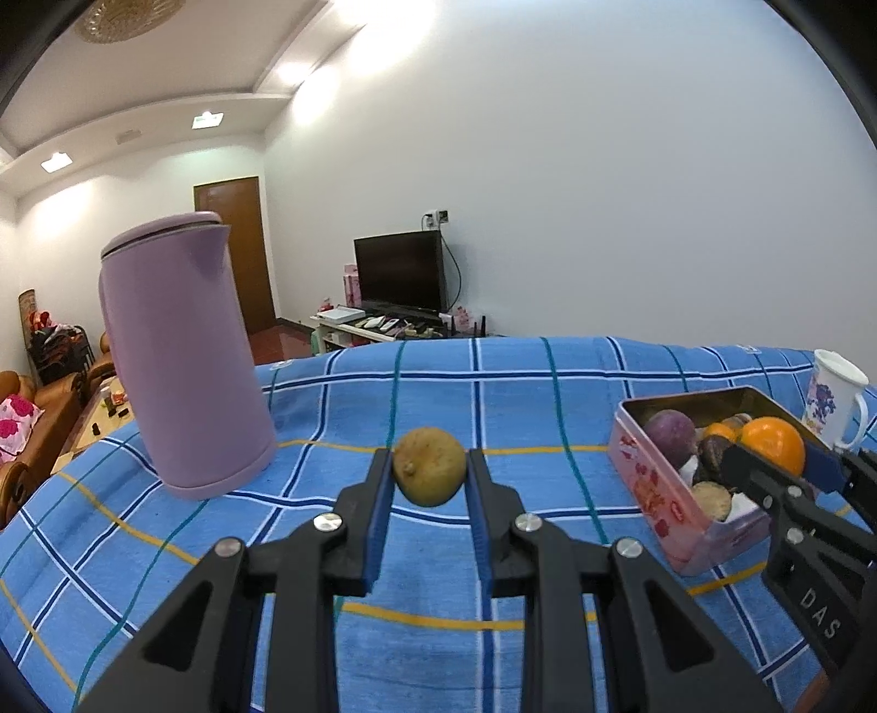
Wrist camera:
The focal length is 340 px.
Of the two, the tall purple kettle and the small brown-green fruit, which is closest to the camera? small brown-green fruit
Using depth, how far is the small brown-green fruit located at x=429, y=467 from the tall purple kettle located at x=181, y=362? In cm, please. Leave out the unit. 21.6
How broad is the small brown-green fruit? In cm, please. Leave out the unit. 2.4
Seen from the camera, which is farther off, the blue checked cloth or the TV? TV
